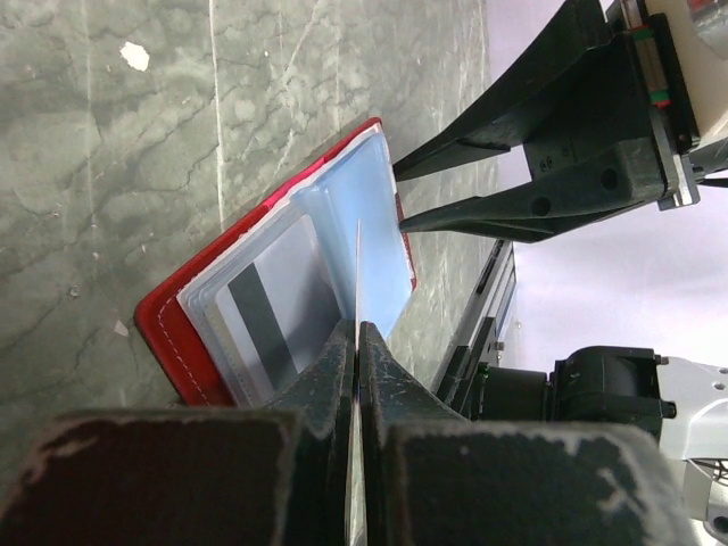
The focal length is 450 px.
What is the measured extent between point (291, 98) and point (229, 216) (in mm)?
58

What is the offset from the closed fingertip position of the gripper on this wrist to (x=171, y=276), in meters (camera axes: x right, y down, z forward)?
(-0.053, -0.018, -0.029)

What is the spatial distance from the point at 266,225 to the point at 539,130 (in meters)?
0.152

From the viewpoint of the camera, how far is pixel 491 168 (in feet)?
1.685

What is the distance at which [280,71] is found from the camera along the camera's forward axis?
0.536 ft

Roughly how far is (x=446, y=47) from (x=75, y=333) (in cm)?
34.1

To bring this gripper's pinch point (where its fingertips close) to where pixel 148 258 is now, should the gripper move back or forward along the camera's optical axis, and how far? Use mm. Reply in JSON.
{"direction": "back", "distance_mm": 34}

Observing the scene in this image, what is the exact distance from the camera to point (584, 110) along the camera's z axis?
184mm

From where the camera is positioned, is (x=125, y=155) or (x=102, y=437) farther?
(x=125, y=155)

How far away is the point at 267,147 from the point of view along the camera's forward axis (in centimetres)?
15.7

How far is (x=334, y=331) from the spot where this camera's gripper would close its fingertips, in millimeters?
23

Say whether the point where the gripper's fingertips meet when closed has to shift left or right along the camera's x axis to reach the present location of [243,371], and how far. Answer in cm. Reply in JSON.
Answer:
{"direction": "left", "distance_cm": 3.7}

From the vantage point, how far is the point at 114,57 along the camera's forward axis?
106 mm

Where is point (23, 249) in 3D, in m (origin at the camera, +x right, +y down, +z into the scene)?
(-0.069, -0.005, 0.089)

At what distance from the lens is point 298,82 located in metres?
0.173

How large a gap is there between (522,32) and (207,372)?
0.550 meters

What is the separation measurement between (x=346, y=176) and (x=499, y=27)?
1.478ft

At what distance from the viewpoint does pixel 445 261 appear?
0.351m

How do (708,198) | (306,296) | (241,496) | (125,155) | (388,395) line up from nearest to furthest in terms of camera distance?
(241,496) < (388,395) < (125,155) < (306,296) < (708,198)

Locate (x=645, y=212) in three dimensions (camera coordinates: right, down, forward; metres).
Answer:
(0.348, -0.078, 0.543)

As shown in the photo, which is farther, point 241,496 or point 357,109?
point 357,109

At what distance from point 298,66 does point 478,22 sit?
1.175 feet

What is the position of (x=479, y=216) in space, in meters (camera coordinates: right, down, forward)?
(0.055, -0.028, 0.211)

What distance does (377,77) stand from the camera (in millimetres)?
236

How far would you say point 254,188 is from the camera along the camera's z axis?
15.1 cm

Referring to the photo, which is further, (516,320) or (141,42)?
(516,320)

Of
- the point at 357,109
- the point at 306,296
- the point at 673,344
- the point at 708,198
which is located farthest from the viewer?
the point at 673,344
